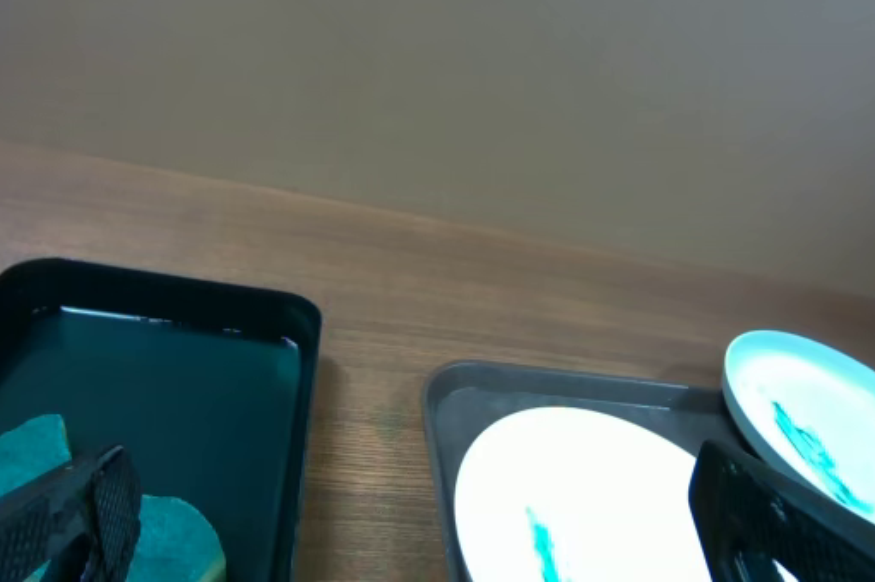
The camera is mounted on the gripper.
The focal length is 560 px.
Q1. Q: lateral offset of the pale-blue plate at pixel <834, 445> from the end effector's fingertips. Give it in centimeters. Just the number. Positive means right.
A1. 30.6

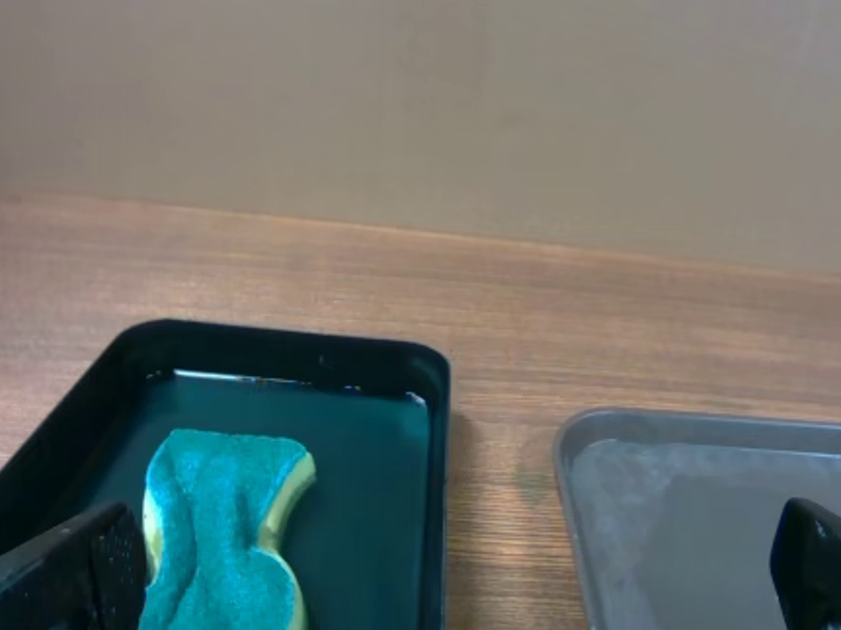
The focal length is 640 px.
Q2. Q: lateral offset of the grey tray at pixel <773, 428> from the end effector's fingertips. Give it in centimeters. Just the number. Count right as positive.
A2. 19.2

